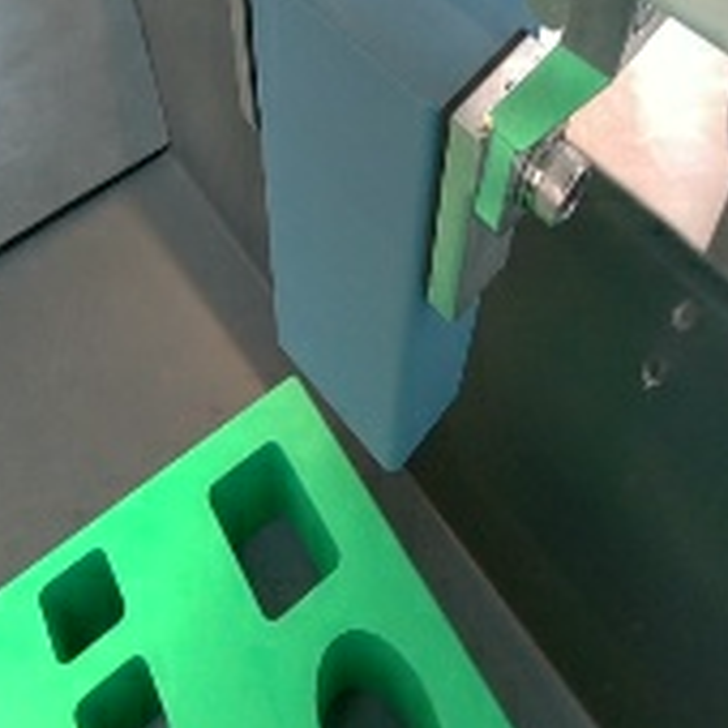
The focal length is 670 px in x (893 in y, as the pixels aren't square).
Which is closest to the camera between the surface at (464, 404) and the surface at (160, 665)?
The surface at (160, 665)
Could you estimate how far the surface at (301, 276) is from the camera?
Approximately 17.1 centimeters
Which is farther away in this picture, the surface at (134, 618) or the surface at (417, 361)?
The surface at (134, 618)
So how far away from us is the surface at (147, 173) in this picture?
Approximately 43.8 centimeters
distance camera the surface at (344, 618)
Approximately 25.5 centimeters
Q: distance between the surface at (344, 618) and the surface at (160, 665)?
Approximately 6.8 centimeters
